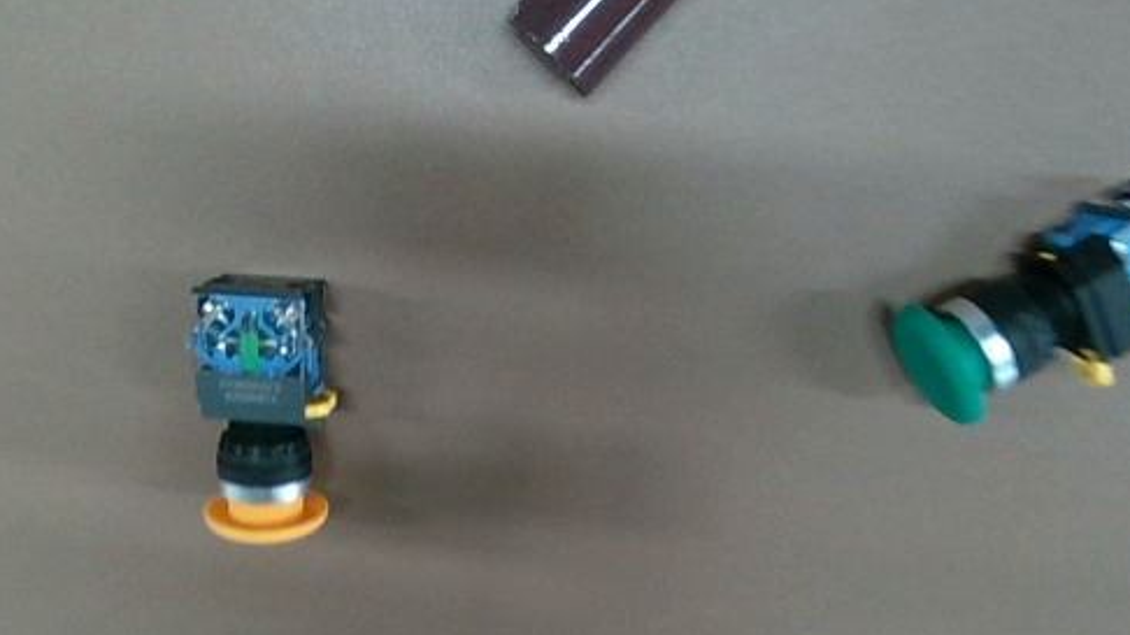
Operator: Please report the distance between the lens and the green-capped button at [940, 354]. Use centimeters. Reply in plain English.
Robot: The green-capped button at [940, 354] sits 25.1 centimeters from the camera.
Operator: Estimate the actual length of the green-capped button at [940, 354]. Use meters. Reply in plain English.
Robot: Tip to tip, the green-capped button at [940, 354] measures about 0.037 meters.
